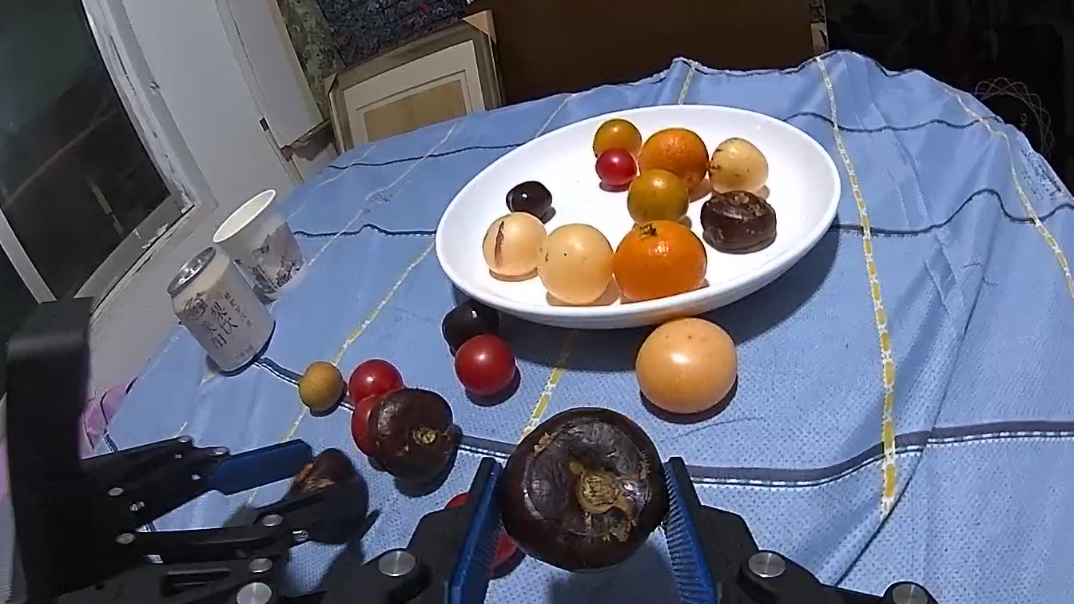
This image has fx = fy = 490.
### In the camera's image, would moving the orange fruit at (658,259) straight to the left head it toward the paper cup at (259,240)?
yes

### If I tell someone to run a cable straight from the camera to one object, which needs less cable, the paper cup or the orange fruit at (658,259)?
the orange fruit

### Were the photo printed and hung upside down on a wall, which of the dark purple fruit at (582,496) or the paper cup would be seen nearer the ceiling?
the dark purple fruit

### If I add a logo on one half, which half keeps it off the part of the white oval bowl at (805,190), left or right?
left

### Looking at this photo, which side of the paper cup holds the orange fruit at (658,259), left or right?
right

